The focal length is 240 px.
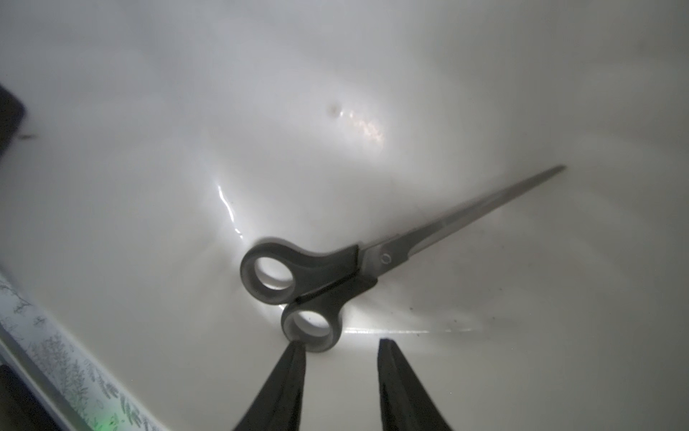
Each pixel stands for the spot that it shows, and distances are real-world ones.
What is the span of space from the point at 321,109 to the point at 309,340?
0.119 m

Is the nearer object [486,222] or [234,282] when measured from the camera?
[486,222]

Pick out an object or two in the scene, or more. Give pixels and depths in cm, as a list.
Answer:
- box floor (186, 111): 10.1 cm

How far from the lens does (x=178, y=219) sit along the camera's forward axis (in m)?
0.108

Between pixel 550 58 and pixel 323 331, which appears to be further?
pixel 323 331

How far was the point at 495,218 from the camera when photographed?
0.319 ft

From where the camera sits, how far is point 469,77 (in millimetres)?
84

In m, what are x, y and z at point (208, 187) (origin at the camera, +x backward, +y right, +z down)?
(-0.113, -0.062, -0.012)

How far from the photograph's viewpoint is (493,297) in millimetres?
113

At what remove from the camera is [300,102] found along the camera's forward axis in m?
0.098

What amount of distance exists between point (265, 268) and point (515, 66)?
0.427 ft

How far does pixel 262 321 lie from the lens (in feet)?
0.446

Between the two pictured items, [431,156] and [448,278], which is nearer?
[431,156]

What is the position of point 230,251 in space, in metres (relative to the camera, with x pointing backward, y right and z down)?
(-0.123, -0.057, 0.017)

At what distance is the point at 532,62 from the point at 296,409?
5.30 inches

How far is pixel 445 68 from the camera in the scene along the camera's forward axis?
0.276 ft

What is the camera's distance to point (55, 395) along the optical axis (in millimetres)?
200
